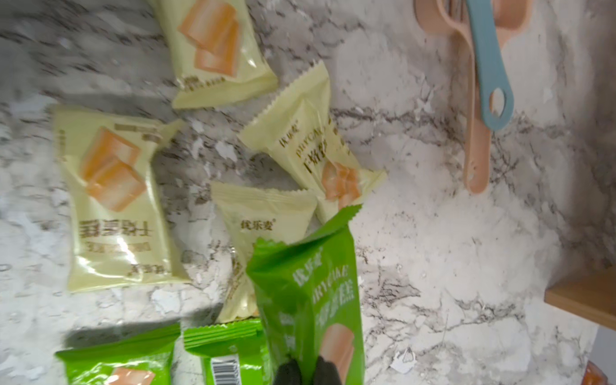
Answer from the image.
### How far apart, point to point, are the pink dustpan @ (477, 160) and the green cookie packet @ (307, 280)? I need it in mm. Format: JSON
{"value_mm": 180}

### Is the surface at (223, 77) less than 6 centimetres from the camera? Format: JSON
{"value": false}

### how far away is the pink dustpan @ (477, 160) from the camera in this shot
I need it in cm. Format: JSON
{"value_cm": 21.4}

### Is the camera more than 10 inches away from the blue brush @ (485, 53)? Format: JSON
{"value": false}

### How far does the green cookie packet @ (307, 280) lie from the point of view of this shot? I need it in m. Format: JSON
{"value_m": 0.085}

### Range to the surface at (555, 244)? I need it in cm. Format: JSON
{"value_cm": 30.1}

